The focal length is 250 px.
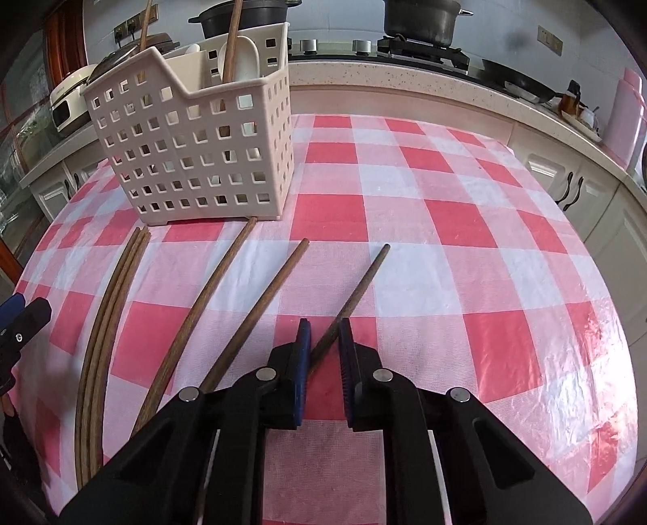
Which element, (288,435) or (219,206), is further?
(219,206)

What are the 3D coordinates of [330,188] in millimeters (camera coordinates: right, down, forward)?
(5, -70, 215)

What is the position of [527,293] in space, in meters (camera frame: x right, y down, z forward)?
(0.154, 0.020, 0.143)

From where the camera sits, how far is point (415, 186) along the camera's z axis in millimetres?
220

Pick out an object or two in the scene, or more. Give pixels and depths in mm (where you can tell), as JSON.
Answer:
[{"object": "white spoon", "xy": [244, 57]}, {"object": "utensil basket", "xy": [202, 145], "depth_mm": 133}, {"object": "checked tablecloth", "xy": [464, 226], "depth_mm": 185}]

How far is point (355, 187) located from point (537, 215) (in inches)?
8.47

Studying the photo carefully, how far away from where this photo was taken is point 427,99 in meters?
0.320

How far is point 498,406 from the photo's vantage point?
9.8 cm

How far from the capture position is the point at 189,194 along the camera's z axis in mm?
164

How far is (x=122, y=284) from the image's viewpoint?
0.148 m

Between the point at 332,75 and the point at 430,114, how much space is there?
17.9 centimetres

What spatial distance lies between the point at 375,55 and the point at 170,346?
56.1cm

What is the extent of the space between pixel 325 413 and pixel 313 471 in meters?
0.031

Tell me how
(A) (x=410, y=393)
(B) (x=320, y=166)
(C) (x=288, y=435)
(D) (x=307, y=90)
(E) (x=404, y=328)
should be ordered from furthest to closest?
(D) (x=307, y=90)
(B) (x=320, y=166)
(E) (x=404, y=328)
(C) (x=288, y=435)
(A) (x=410, y=393)

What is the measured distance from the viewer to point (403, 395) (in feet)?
0.230

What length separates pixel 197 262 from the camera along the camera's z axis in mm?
163

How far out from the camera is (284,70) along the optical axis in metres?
0.132

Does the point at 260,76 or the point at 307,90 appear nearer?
the point at 260,76
